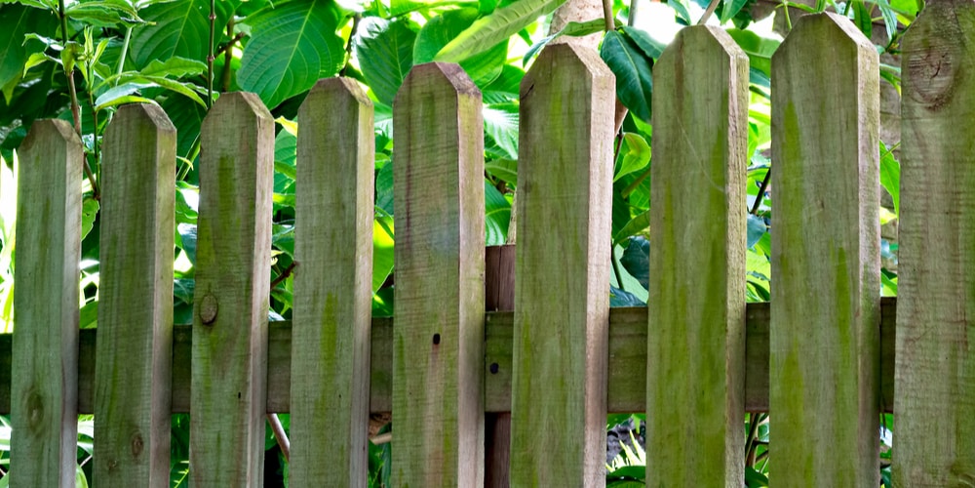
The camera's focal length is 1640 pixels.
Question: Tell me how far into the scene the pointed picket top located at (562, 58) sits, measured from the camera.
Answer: 156.8 centimeters

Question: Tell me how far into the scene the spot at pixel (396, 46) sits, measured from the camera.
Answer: 226.5 centimeters

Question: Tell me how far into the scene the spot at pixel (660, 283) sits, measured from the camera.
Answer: 153.0 centimeters

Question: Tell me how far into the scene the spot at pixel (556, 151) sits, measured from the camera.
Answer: 156.4 centimeters

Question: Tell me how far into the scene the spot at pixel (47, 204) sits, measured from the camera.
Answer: 177.9 centimeters

